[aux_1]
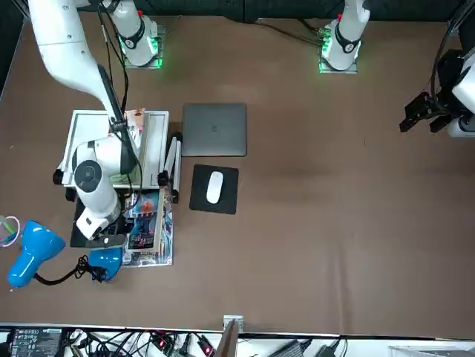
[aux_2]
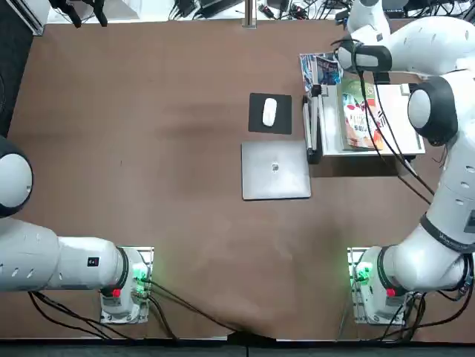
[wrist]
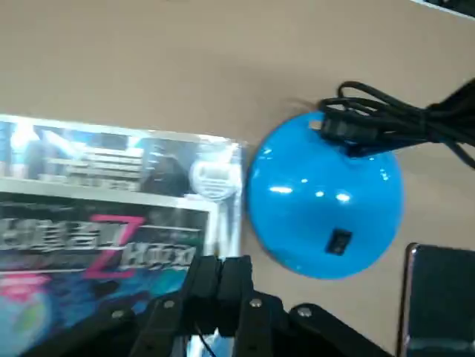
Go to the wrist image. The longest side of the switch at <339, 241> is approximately 2 cm.
